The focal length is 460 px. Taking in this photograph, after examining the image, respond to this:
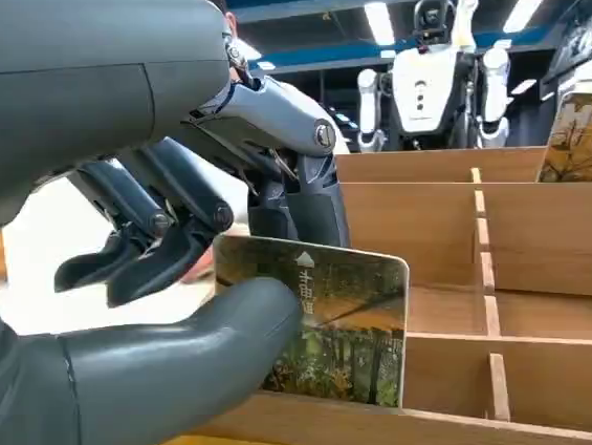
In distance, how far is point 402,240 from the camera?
8.88 inches

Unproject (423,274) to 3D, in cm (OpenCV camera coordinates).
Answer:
(6.3, 2.6, 22.5)

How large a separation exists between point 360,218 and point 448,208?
0.042m

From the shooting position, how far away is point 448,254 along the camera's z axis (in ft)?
0.718

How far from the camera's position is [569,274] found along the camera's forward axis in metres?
0.200

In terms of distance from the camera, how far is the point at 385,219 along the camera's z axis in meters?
0.226

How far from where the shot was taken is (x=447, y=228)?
21.6 centimetres

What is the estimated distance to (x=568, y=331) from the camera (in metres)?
0.180

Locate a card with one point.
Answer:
(332, 324)

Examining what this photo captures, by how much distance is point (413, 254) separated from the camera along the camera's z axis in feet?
0.738

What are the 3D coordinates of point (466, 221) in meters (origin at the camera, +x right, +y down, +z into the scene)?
(0.079, 0.000, 0.213)

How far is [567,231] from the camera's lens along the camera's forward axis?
0.197 metres
